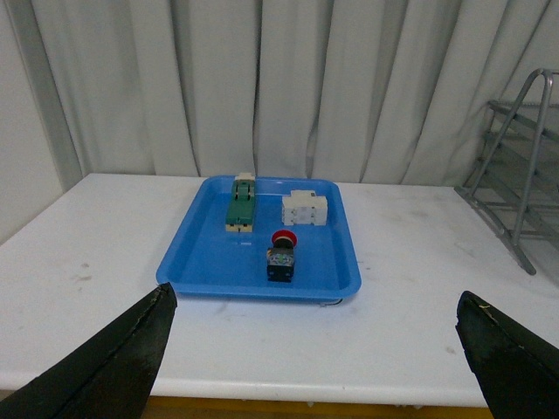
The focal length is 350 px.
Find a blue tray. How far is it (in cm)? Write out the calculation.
Location: (210, 262)
Edges: (177, 232), (352, 243)
Size in pixels = √((352 - 177)² + (243 - 232)²) = 175 px
Physical size ≈ 26.2 cm
Depth = focal length × physical size / size in pixels = 350 × 26.2 / 175 = 52.4 cm
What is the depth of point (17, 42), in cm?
56.7
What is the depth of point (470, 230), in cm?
61.1
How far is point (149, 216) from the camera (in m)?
0.62
